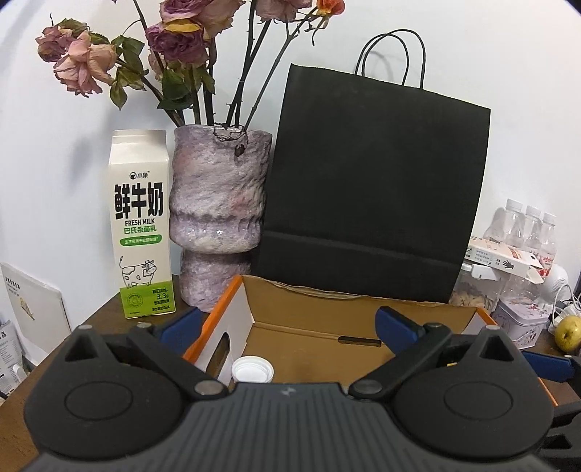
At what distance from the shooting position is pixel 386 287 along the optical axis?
12.43 inches

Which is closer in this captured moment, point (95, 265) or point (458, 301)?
point (458, 301)

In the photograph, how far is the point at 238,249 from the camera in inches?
12.49

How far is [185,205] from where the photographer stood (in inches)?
11.51

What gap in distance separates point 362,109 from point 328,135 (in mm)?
51

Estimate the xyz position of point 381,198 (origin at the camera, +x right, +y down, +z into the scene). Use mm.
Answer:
(103, -49, 291)

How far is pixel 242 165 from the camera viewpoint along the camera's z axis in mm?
292

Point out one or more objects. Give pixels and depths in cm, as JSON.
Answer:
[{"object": "capped bottle", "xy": [252, 368], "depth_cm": 24.6}, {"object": "milk carton", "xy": [142, 225], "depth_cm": 27.8}]

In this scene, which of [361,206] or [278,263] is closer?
[361,206]

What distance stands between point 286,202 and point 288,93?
126 millimetres

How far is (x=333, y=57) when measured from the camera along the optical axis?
1.111 ft

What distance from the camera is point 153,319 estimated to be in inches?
12.36

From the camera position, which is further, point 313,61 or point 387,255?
point 313,61

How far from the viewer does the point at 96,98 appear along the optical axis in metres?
0.377

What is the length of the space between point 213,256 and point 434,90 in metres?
0.415

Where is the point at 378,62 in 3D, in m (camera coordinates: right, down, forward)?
(0.137, -0.276, 0.335)

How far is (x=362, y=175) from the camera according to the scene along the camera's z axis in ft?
0.943

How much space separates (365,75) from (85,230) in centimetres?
60.9
